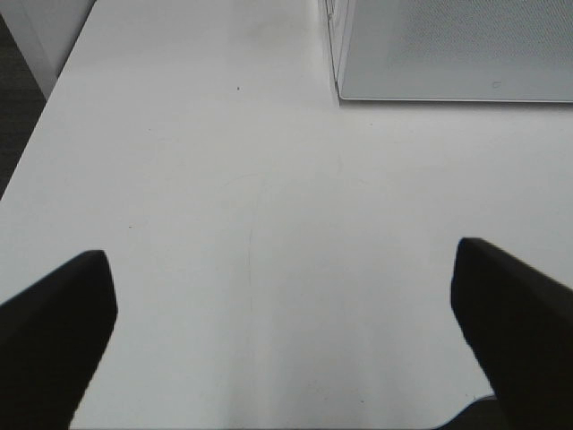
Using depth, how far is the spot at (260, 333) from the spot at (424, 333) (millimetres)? About 136 mm apart.
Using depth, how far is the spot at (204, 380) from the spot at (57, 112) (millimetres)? About 368 mm apart.
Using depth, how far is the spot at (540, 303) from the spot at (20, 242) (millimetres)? About 445 mm apart.
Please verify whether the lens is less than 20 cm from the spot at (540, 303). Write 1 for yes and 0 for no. 1
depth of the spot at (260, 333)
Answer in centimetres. 36.6 cm, roughly.
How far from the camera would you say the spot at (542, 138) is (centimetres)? Roughly 51.2 cm from the viewpoint.
